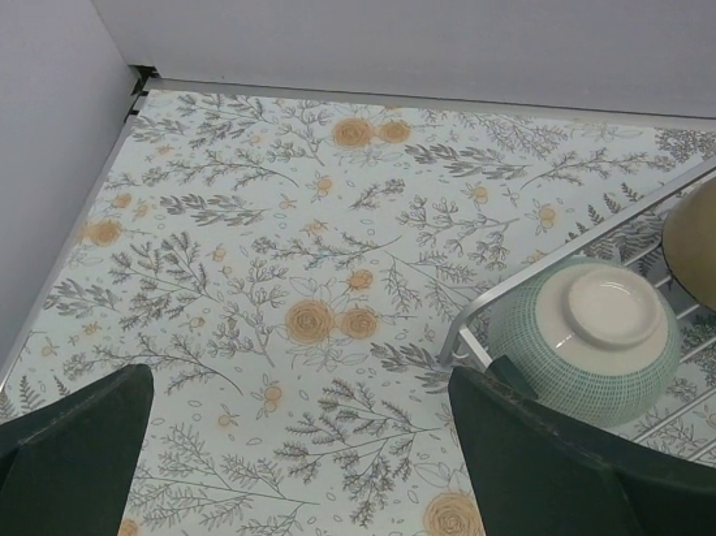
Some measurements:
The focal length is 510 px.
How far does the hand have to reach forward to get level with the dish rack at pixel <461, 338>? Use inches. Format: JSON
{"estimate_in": 4.5}

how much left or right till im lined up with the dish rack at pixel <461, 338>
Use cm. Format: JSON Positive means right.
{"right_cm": 10.0}

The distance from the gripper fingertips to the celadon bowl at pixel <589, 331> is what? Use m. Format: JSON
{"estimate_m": 0.201}

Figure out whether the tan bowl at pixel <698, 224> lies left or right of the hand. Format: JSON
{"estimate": "right"}

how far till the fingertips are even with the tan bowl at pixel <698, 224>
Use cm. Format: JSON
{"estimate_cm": 17.2}

